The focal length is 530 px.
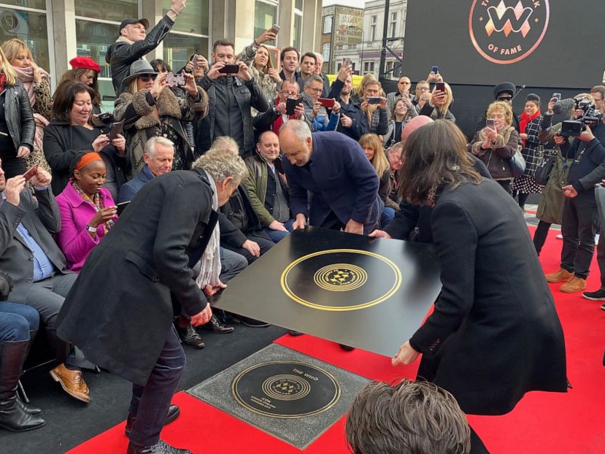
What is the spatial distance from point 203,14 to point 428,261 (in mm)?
10528

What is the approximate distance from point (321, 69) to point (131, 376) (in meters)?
5.69

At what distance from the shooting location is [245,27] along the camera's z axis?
1201cm

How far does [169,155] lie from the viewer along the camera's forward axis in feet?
14.1

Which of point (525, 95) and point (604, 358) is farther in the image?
point (525, 95)

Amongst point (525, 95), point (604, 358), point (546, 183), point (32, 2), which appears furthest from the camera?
point (525, 95)

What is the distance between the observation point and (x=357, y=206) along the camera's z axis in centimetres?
433

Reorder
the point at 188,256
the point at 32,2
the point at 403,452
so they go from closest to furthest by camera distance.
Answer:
the point at 403,452
the point at 188,256
the point at 32,2

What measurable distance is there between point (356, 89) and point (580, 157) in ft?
11.1

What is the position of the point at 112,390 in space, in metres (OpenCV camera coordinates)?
(-1.25, 1.07, 3.45)

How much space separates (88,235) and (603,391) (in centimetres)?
382

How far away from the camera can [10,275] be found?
3.29 m

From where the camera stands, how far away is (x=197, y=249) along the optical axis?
9.09ft

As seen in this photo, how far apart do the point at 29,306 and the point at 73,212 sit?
86 centimetres

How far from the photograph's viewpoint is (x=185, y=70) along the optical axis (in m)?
5.30

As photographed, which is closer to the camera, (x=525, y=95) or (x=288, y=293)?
(x=288, y=293)

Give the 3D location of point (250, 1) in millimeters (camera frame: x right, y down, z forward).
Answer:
(-1153, -5009, 11979)

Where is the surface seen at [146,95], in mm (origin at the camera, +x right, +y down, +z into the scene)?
(-1387, -1168, 4752)

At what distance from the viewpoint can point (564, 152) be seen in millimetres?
6121

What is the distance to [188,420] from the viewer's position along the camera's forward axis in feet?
10.3

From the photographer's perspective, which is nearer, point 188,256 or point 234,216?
point 188,256

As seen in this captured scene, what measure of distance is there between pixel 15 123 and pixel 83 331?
2.70 m

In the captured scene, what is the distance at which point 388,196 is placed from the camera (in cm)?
654
